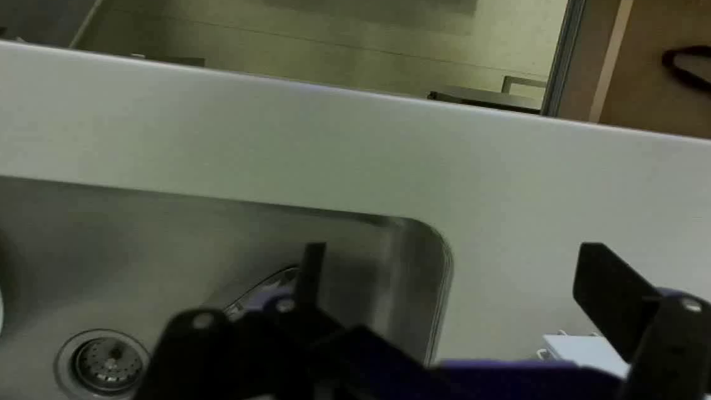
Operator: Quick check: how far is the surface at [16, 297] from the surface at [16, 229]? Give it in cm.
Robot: 8.7 centimetres
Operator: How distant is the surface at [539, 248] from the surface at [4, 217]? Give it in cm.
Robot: 56.9 centimetres
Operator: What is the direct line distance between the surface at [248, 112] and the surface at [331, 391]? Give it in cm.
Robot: 30.2 centimetres
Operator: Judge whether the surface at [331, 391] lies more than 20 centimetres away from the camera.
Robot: No
